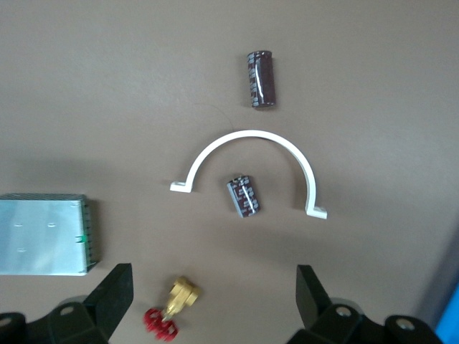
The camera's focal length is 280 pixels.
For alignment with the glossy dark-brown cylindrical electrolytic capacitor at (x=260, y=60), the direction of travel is right.
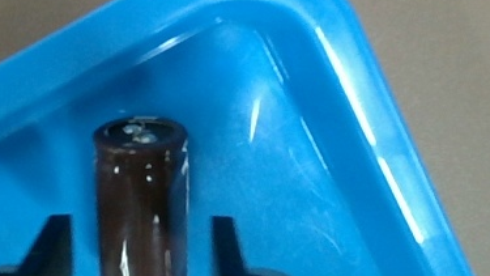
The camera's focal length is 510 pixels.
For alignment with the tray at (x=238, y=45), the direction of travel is right.
